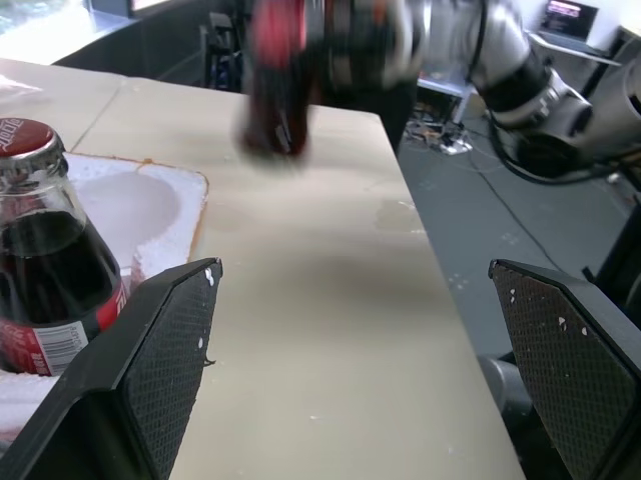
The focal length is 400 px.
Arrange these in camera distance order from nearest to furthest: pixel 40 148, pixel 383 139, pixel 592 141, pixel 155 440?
pixel 155 440
pixel 40 148
pixel 592 141
pixel 383 139

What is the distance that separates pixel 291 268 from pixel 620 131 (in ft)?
0.959

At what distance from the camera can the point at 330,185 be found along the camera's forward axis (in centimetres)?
47.0

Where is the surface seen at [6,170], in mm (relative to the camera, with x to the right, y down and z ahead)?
(-99, -23, 122)

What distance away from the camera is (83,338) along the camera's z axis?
0.543ft

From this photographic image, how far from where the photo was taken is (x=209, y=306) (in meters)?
0.093

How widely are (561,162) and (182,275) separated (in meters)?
0.378

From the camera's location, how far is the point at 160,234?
223 mm

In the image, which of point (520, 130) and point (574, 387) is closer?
point (574, 387)

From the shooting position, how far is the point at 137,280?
20.3 centimetres

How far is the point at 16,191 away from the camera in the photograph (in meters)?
0.128

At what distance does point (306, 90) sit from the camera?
0.731ft

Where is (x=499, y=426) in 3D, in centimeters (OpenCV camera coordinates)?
(12.8, 13.4, 28.4)

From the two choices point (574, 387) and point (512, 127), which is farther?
point (512, 127)

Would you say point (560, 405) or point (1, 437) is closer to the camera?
point (560, 405)

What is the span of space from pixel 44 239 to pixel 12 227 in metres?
0.010

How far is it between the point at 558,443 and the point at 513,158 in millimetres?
364

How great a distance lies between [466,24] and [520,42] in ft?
0.170

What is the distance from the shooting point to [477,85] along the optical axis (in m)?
0.349

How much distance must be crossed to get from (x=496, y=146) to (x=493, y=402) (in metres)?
0.244

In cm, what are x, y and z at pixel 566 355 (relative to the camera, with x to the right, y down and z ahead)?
(4.5, 2.1, 7.2)

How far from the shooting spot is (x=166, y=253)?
212 mm

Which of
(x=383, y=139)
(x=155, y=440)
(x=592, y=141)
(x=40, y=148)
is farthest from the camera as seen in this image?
(x=383, y=139)
